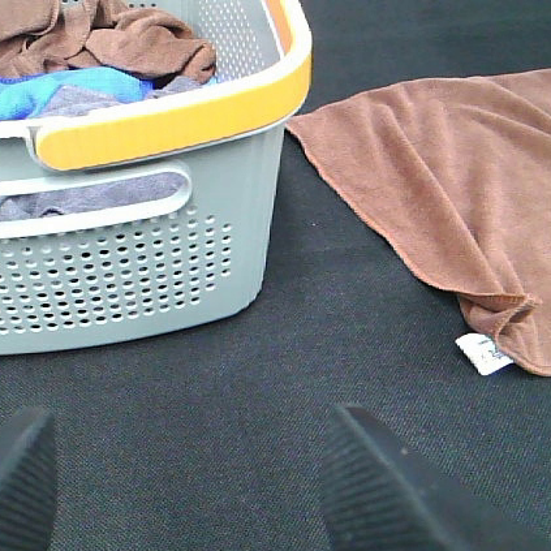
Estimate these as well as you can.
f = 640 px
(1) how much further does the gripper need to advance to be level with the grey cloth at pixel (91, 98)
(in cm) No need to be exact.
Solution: approx. 39 cm
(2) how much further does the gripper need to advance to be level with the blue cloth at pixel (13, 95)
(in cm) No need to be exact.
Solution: approx. 38 cm
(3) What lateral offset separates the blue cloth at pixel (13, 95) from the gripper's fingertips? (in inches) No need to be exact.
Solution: left 5 in
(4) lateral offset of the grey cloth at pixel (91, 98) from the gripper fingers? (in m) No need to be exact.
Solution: left 0.06 m
